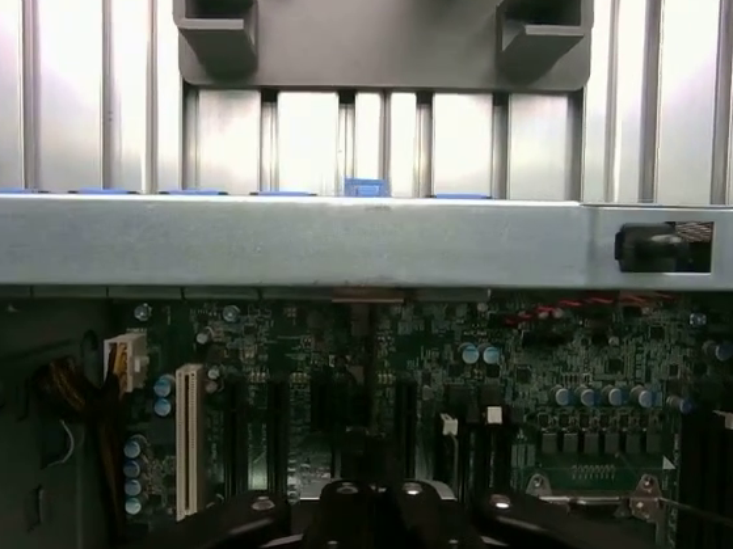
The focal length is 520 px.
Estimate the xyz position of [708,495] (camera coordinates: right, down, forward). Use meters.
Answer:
(0.171, 0.111, 0.257)

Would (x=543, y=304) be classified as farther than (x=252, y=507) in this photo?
Yes

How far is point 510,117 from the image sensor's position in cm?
27.1

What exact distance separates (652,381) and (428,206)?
0.216 metres

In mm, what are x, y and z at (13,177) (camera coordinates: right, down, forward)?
(-179, -49, 255)

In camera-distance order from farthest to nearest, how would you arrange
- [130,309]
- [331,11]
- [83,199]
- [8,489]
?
[331,11]
[130,309]
[8,489]
[83,199]

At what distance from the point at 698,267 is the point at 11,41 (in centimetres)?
31.1

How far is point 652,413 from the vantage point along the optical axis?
0.841 ft

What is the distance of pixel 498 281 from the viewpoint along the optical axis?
9.9 cm

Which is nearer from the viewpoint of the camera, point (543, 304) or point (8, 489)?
point (8, 489)

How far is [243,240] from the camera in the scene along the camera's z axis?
95 mm

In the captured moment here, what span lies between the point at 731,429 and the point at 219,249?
272 mm

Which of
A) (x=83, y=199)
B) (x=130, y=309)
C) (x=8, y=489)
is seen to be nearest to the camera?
(x=83, y=199)

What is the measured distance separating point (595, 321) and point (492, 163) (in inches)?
3.76

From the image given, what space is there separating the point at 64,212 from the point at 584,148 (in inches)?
10.01

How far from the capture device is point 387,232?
9.7cm

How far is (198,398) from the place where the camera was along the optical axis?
0.762ft

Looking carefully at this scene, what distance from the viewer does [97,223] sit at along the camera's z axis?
0.307ft

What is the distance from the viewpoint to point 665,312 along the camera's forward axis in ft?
0.844

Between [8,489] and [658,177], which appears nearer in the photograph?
[8,489]

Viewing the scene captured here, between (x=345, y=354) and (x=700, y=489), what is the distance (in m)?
0.191

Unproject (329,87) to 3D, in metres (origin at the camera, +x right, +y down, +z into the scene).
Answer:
(-0.019, -0.096, 0.266)

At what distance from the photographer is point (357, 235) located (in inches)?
3.82
